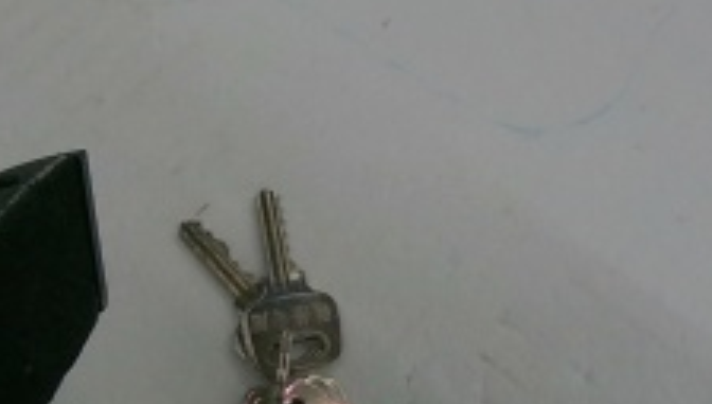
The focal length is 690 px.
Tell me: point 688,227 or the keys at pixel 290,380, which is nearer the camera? Going with the keys at pixel 290,380.
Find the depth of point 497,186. Roughly 199 mm from the viewpoint.
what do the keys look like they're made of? metal
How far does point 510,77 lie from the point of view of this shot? It's roughly 218 mm from the lens.
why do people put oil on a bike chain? it cuts down friction and helps keep the chain from rusting.
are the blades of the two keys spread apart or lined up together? spread apart in a v shape
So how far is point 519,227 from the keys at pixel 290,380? I'd say 75 mm.
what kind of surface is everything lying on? a plain, pale grey or white surface
